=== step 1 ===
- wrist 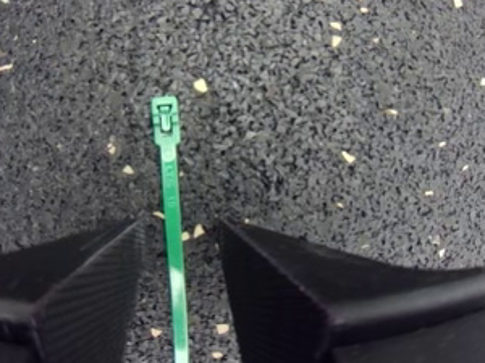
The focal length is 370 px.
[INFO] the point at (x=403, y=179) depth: 0.125 metres
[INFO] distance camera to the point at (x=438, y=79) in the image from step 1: 0.125 metres
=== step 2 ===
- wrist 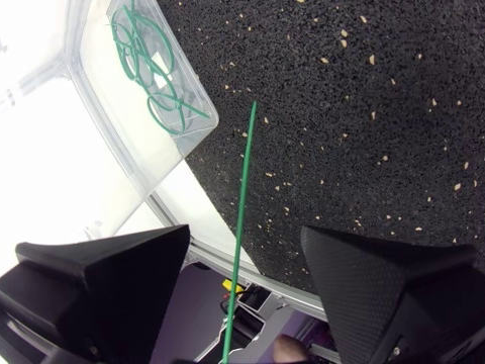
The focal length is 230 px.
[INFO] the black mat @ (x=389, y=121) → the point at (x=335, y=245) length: 0.100 metres
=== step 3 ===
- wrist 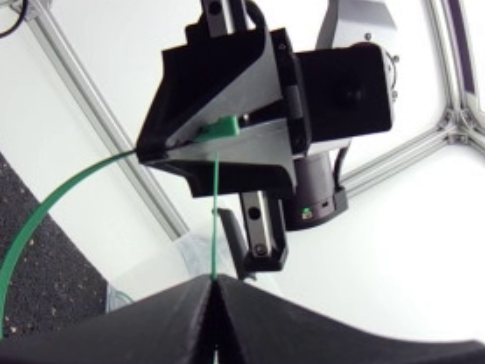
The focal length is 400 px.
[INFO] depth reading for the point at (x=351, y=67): 0.196 metres
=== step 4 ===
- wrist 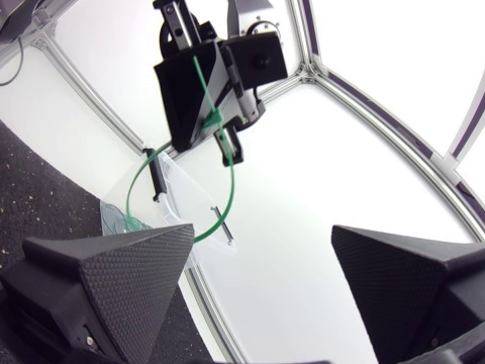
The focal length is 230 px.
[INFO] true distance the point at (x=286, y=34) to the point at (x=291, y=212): 0.638 metres
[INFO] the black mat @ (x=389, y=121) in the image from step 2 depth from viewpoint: 0.125 metres
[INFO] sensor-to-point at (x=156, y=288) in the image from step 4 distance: 0.073 metres
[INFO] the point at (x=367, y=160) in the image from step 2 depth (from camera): 0.156 metres
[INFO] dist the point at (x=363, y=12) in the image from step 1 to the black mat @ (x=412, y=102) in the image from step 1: 0.038 metres
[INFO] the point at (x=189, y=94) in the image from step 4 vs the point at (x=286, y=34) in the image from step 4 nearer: The point at (x=189, y=94) in the image from step 4
